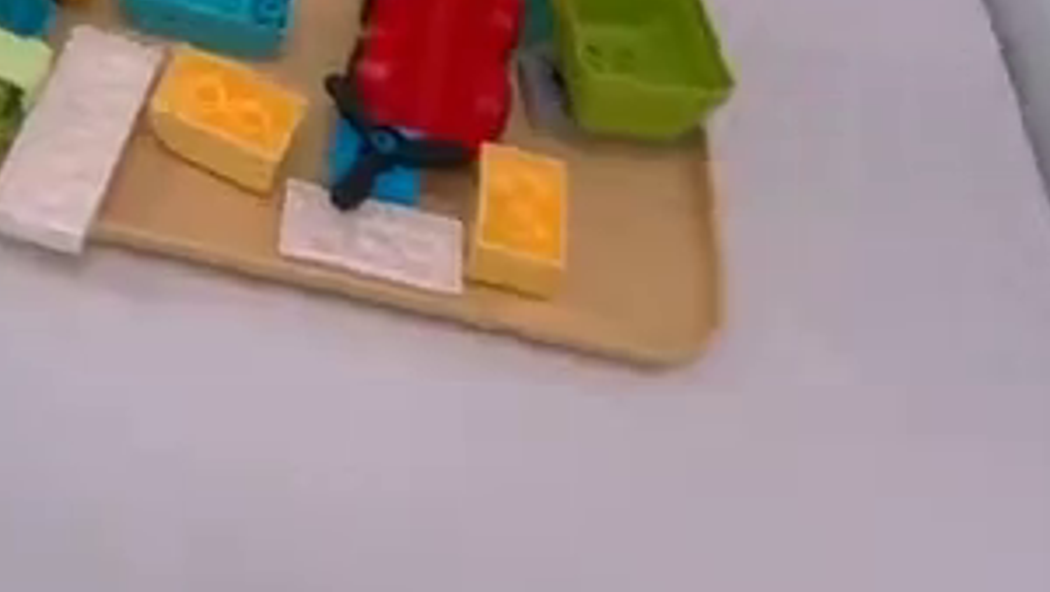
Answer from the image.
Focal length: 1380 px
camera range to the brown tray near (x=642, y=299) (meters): 0.51
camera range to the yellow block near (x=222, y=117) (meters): 0.48
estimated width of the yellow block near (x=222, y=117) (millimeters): 50
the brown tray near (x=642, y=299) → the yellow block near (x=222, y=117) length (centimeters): 17
